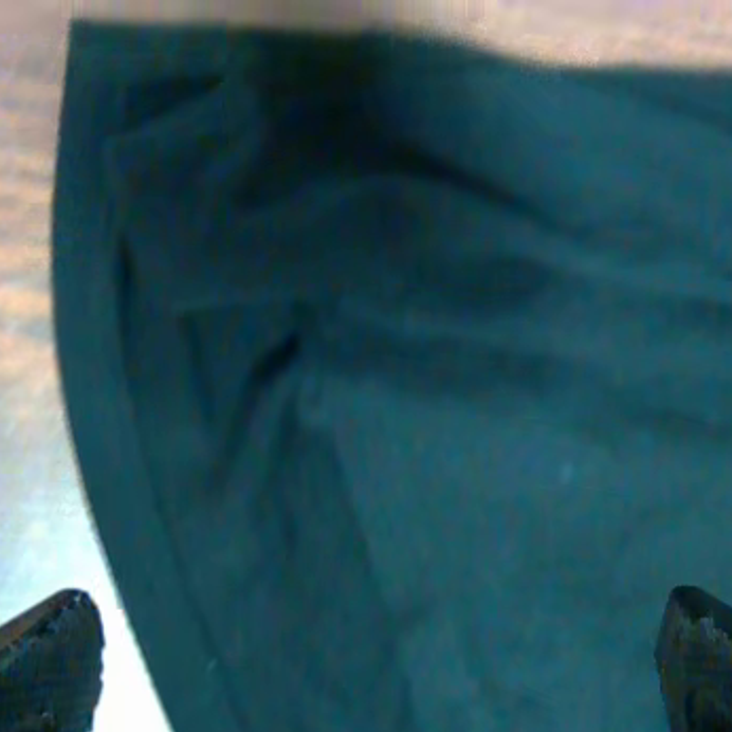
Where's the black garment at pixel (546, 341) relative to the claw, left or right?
Right.
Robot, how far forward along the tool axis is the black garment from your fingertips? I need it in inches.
5.9 inches.
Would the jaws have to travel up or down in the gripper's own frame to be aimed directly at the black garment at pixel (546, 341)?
Down.
